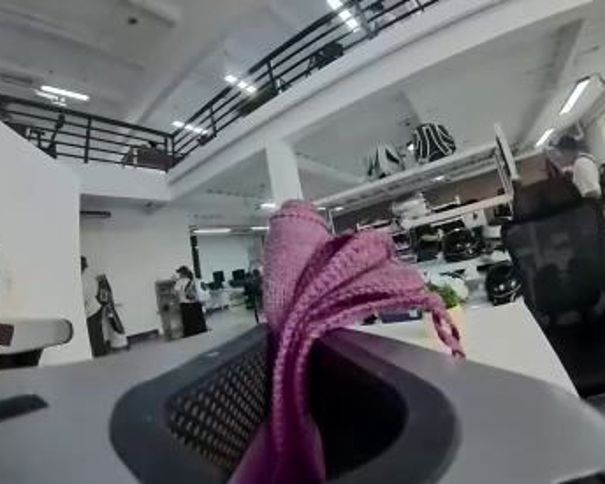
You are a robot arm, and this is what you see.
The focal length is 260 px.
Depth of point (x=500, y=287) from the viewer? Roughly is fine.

Looking through the camera, point (x=500, y=287) is about 1.8 m away.

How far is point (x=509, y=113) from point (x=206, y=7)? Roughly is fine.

Measured point to point, point (x=509, y=113) and point (x=206, y=7) are 5.6 m apart.

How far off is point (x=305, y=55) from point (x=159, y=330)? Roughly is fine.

The distance of point (x=159, y=330) from point (x=305, y=55) is about 5.3 m.

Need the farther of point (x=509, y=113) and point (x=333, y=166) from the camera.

When point (x=509, y=113) and point (x=333, y=166) are compared by camera distance, the farther is point (x=333, y=166).

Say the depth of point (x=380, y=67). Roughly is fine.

Along the camera's viewing axis, point (x=380, y=67) is 2.0 m out.

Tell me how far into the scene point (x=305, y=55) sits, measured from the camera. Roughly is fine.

Point (x=305, y=55) sits 2.8 m from the camera.

